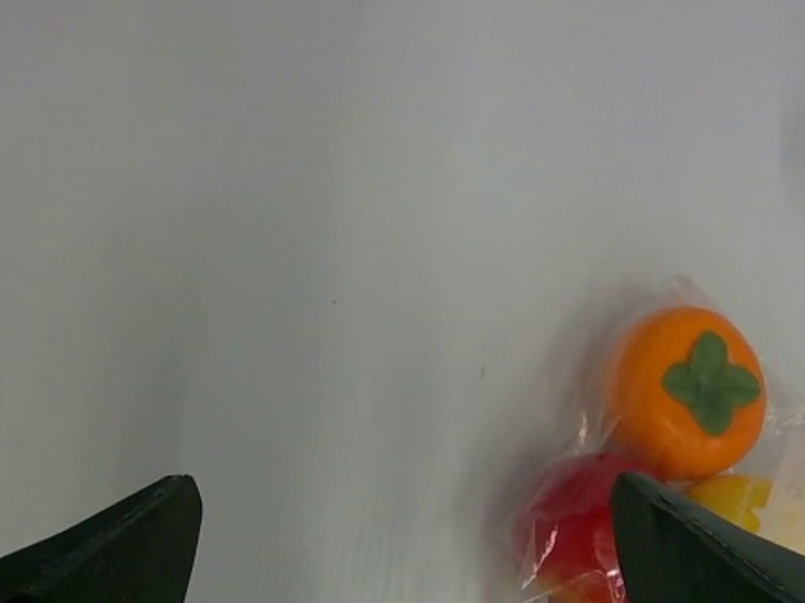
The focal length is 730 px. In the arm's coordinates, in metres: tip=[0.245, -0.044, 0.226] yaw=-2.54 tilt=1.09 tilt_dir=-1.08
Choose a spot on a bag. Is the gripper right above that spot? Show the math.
Bag: pixel (580, 526)
Spot straight below the gripper: (318, 528)
Error right in the picture ≈ 0.114 m
Error up in the picture ≈ 0.000 m
Picture right, in the arm's axes = (cos(yaw), sin(yaw)) = (cos(-2.54), sin(-2.54)) = (-0.824, -0.566)
Picture up, in the arm's axes = (-sin(yaw), cos(yaw)) = (0.566, -0.824)
Move = error right · picture right + error up · picture up = 0.114 · (-0.824, -0.566) + 0.000 · (0.566, -0.824) = (-0.094, -0.065) m
Goal = tip + move = (0.245, -0.044) + (-0.094, -0.065) = (0.151, -0.109) m
Distance to move = √((-0.094)² + (-0.065)²) = 0.114 m
Lined up (within 0.02 m)? 0.114 ≥ 0.02, so no
